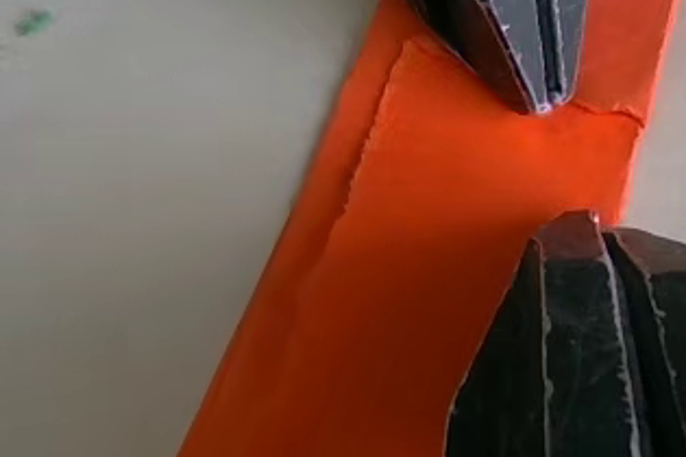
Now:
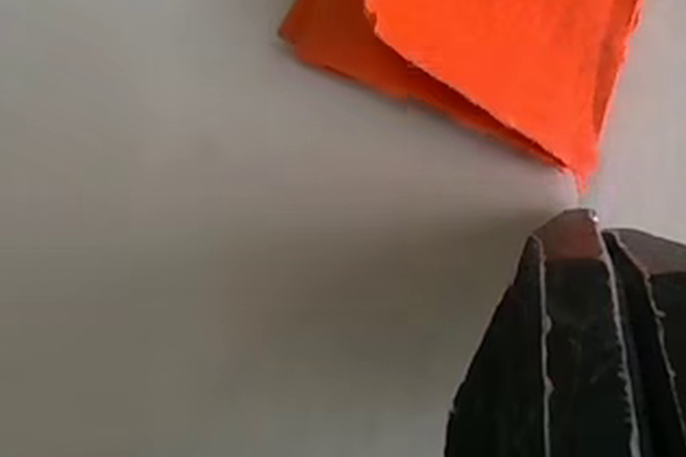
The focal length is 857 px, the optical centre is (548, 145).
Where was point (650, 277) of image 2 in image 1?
on the gripper
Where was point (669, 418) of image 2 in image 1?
on the gripper
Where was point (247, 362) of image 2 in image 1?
out of view
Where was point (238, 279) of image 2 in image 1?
out of view
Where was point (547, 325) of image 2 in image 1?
on the gripper
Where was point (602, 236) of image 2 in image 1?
on the gripper
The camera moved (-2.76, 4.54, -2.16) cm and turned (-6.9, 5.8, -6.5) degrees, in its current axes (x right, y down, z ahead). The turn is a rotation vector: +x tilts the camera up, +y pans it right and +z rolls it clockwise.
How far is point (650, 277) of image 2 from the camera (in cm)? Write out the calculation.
Same point in image 1: it moves with the camera, so can't triangulate
Estimated depth ≈ 8.3 cm
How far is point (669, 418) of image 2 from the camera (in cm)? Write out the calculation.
Same point in image 1: it moves with the camera, so can't triangulate
Estimated depth ≈ 6.4 cm
